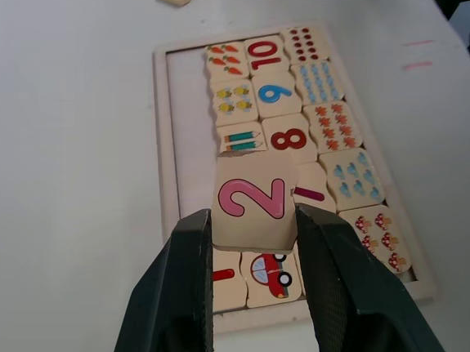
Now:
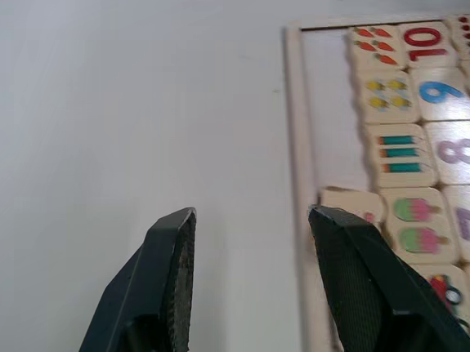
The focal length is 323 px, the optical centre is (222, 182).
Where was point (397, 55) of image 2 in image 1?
[242, 66]
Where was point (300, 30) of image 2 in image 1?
[166, 53]
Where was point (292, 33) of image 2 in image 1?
[159, 56]
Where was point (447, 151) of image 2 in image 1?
[279, 140]
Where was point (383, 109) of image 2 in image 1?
[230, 112]
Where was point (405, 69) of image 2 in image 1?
[248, 77]
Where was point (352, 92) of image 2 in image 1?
[209, 101]
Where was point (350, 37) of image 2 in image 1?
[206, 55]
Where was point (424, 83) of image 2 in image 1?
[263, 87]
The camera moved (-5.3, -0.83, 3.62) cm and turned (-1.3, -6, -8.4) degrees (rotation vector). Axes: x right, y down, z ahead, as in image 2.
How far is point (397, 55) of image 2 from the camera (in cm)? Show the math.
Same point in image 1: (242, 66)
Lens distortion: small
Corrected for the turn = (242, 66) rotated by (1.3, 6, 8.4) degrees = (294, 63)
Disparity in x = 294 - 397 = -103 px
Pixels from centre = 294 - 222 = 72 px
Depth = (focal length · move right - pixels from centre · move ahead) / disparity = (323 · (-5.3) - 72 · 3.62) / (-103) = (-1711.9 - 260.64) / (-103) = -1972.54 / (-103) = 19.2 cm
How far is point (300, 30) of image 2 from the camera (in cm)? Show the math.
Same point in image 1: (166, 53)
Lens distortion: small
Corrected for the turn = (166, 53) rotated by (1.3, 6, 8.4) degrees = (220, 41)
Disparity in x = 220 - 300 = -80 px
Pixels from centre = 220 - 222 = -2 px
Depth = (focal length · move right - pixels from centre · move ahead) / disparity = (323 · (-5.3) - (-2) · 3.62) / (-80) = (-1711.9 - (-7.24)) / (-80) = -1704.66 / (-80) = 21.3 cm
